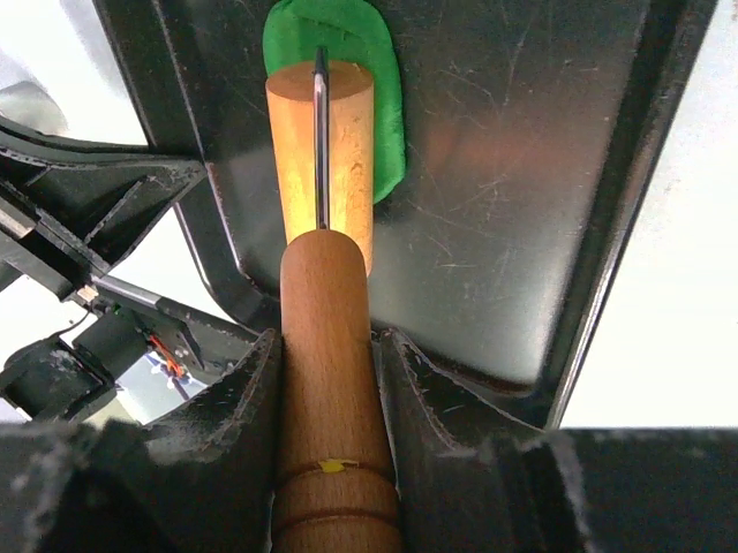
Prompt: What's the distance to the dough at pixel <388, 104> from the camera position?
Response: 0.197 meters

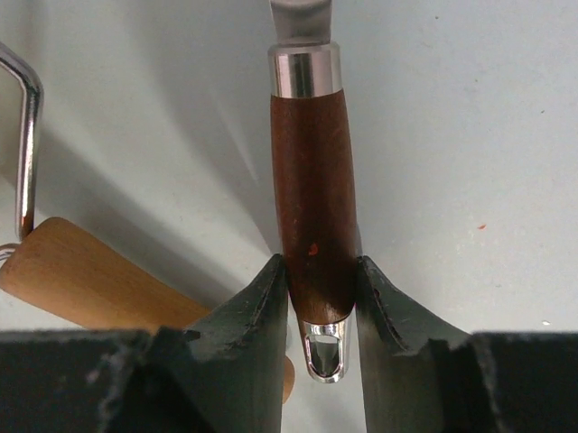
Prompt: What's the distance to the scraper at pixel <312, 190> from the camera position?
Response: 0.112 meters

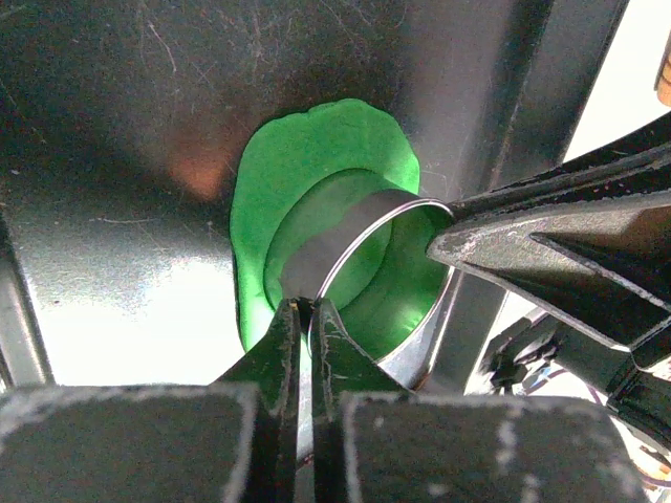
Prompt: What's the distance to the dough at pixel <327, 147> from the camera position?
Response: 0.144 meters

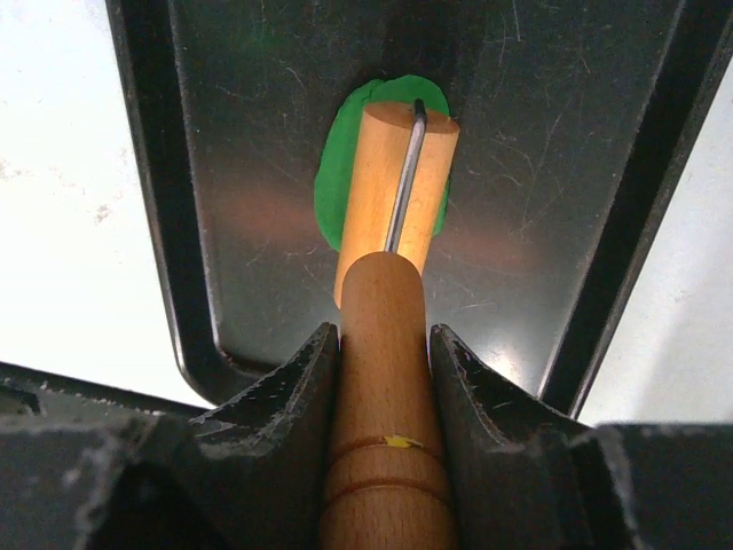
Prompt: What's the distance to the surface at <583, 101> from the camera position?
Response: 0.203 meters

